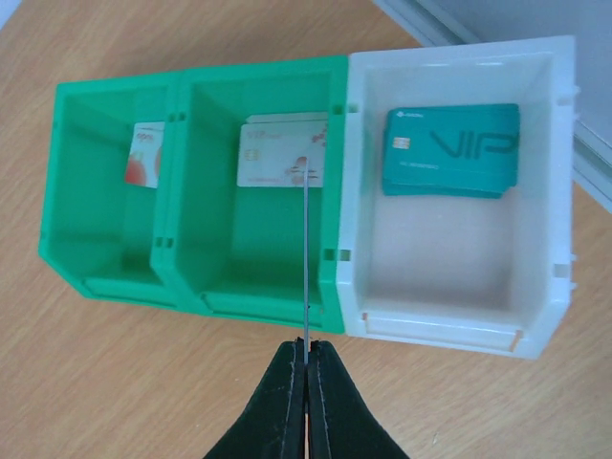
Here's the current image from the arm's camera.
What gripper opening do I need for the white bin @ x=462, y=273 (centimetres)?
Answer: I'd say 11.8 centimetres.
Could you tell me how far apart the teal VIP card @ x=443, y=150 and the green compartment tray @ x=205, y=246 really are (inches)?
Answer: Approximately 7.5 inches.
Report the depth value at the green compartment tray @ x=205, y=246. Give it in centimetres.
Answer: Roughly 28.9 centimetres.
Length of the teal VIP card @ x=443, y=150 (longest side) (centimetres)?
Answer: 9.0 centimetres or so.
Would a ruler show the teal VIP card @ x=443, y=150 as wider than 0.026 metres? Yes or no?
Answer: Yes
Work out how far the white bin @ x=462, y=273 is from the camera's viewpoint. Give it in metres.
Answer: Around 0.272 metres.
